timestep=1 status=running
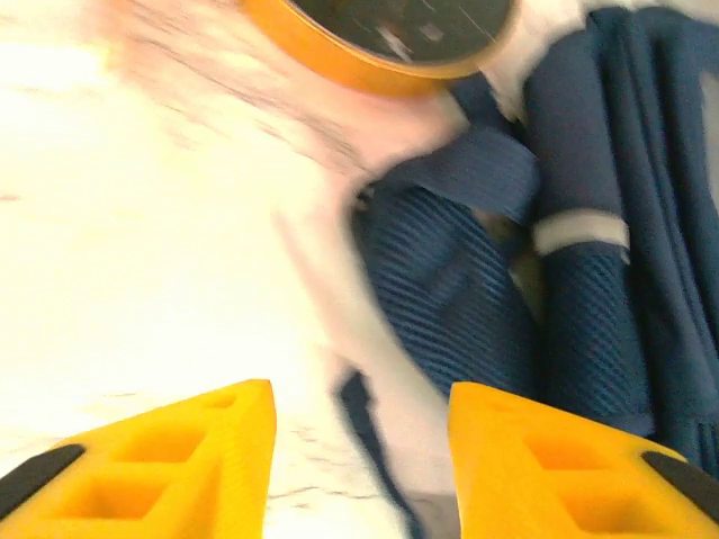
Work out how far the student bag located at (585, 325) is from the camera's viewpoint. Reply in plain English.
Its depth is about 6.2 inches.
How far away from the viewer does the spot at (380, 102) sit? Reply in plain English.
I'd say 7.6 inches.
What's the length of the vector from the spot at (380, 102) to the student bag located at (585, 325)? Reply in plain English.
Approximately 4.8 inches.
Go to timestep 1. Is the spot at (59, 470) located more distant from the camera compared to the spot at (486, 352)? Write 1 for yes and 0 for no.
0
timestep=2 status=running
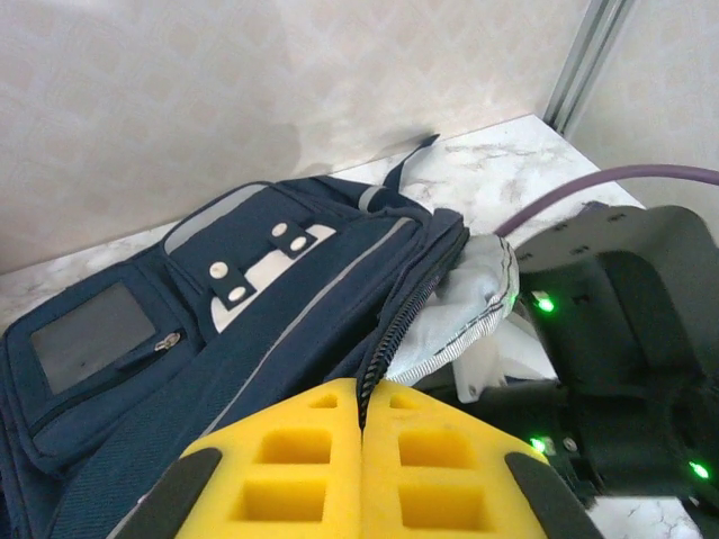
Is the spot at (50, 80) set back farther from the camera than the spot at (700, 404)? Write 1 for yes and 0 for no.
1
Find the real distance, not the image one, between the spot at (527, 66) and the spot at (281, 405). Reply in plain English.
Looks like 24.6 inches.
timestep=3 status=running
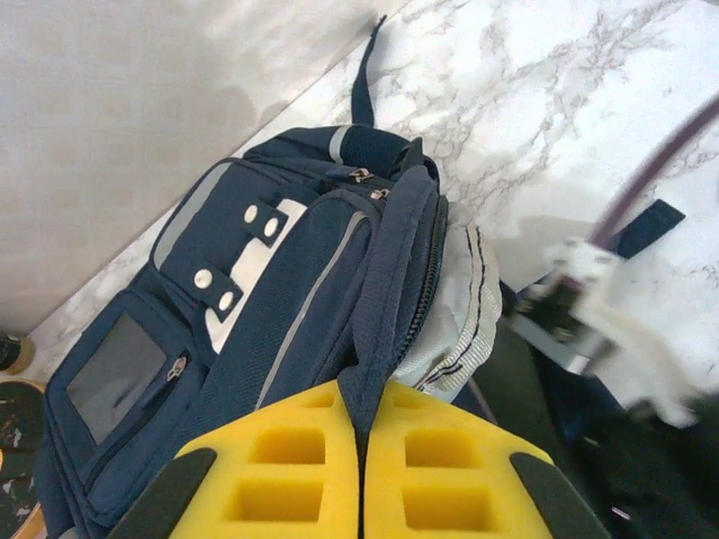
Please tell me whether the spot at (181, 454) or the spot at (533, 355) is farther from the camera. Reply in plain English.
The spot at (533, 355), it's more distant.
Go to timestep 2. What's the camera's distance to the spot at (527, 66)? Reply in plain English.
About 22.8 inches from the camera.
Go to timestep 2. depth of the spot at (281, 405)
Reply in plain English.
I'd estimate 3.1 inches.
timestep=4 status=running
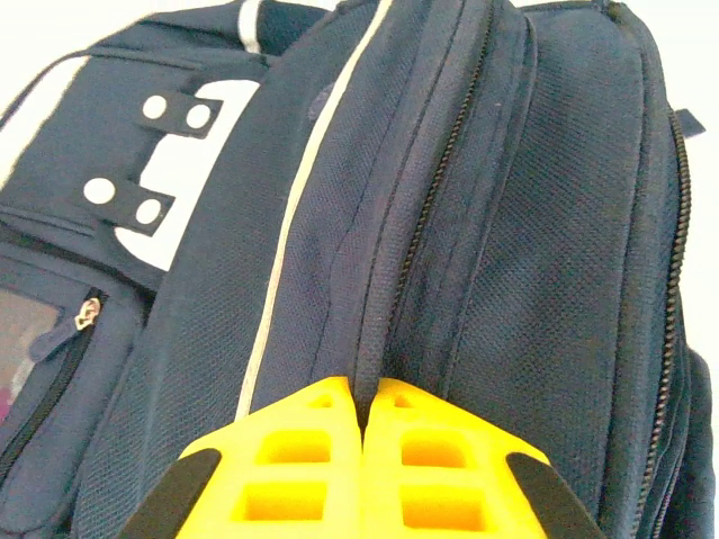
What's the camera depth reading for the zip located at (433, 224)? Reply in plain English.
I'd say 3.7 inches.
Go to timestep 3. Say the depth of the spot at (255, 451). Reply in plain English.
About 2.6 inches.
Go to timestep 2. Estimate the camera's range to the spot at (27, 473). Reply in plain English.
11.5 inches from the camera.
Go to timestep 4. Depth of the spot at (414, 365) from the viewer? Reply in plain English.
It's about 3.7 inches away.
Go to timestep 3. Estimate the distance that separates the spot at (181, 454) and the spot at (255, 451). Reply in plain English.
Around 0.4 inches, point to point.
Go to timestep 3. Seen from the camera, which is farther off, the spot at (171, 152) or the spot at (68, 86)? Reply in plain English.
The spot at (171, 152) is farther.
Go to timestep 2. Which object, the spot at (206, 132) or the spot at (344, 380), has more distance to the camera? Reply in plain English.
The spot at (206, 132) is further away.
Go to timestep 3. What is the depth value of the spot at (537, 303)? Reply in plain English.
The camera is 7.7 inches from the spot at (537, 303).
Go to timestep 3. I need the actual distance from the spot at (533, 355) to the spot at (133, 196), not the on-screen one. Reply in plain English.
Estimated: 16.0 inches.
